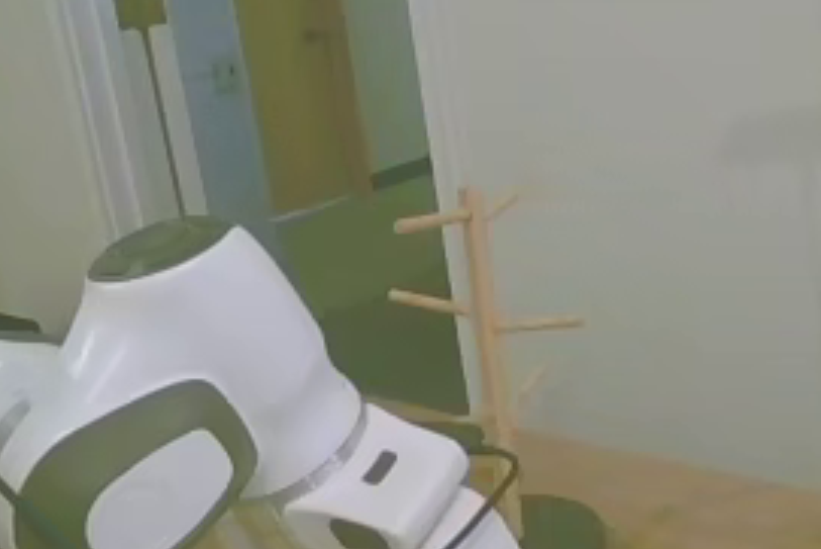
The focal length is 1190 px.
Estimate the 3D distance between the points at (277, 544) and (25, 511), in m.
0.14
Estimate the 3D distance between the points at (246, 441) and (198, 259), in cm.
8.6
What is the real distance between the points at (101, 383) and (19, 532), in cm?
6.9
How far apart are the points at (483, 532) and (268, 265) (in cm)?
17.1
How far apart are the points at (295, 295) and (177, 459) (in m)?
0.10
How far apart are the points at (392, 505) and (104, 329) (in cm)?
15.8
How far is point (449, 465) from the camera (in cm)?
59.5
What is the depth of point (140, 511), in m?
0.52
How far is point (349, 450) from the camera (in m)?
0.60
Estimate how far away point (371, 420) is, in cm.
61.8
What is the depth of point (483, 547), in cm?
59.6
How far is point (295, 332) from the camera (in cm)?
57.3
